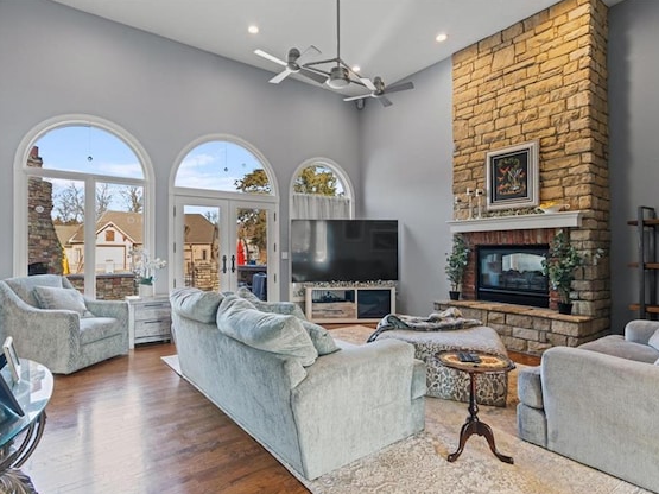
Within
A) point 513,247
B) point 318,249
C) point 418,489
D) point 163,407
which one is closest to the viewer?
point 418,489

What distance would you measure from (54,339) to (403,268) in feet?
17.3

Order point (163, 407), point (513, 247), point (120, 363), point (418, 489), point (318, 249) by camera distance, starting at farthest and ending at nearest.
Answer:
point (318, 249), point (513, 247), point (120, 363), point (163, 407), point (418, 489)

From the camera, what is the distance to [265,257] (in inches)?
258

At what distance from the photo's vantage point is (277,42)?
5.54 meters

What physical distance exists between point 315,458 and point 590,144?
458 centimetres

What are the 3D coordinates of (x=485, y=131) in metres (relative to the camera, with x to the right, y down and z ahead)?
(2.22, -1.66, 5.64)

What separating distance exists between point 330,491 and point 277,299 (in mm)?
4713

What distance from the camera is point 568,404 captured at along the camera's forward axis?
2.32m

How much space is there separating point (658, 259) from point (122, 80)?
6933 millimetres

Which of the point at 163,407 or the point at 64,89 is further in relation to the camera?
the point at 64,89

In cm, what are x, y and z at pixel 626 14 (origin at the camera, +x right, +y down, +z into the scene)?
(351, -275, 474)

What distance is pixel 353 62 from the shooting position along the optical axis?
20.3 ft

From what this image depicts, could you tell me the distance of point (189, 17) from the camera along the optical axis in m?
4.93

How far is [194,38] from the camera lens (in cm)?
545

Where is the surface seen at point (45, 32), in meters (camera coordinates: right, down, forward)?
(-3.45, -2.60, 4.53)

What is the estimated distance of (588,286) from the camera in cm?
455

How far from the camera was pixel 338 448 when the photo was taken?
2191 mm

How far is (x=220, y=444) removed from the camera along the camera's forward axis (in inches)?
97.1

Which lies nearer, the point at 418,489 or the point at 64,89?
the point at 418,489

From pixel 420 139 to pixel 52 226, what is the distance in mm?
5621

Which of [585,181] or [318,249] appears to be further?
[318,249]

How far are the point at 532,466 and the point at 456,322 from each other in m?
1.65
